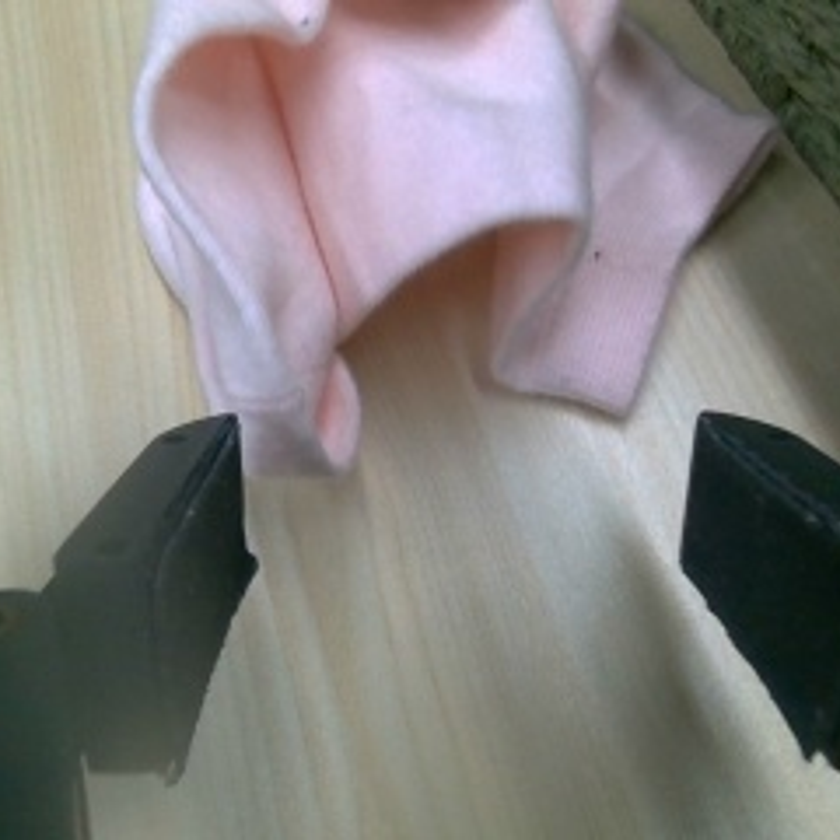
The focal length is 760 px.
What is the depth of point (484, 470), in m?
0.14
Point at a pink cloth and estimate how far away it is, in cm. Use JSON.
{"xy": [369, 131], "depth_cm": 12.0}
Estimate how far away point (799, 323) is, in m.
0.14
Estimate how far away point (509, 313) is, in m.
0.14
